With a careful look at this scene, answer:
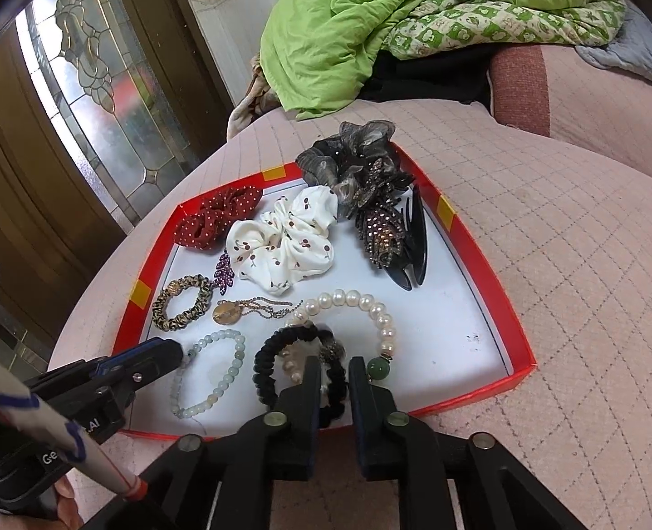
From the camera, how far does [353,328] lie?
16.1 cm

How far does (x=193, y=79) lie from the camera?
2.399 ft

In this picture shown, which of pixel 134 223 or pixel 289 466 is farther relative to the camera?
pixel 134 223

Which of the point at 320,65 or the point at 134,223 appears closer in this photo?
the point at 320,65

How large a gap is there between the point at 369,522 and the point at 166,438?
0.114m

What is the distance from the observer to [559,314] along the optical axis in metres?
0.133

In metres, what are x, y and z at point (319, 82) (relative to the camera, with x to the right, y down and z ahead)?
(-0.013, -0.331, 0.428)

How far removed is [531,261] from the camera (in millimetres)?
166

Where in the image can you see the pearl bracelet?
(359, 301)

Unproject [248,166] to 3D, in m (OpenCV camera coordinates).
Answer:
(-0.120, -0.154, 0.406)

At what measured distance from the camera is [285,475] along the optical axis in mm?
60

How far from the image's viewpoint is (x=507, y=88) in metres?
0.339

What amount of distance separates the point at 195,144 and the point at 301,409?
98.1cm

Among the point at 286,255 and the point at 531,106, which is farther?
the point at 531,106

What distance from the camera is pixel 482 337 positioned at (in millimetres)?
136

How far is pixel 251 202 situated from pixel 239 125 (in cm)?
50.2

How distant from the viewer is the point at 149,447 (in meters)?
0.133

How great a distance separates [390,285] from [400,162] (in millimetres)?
133
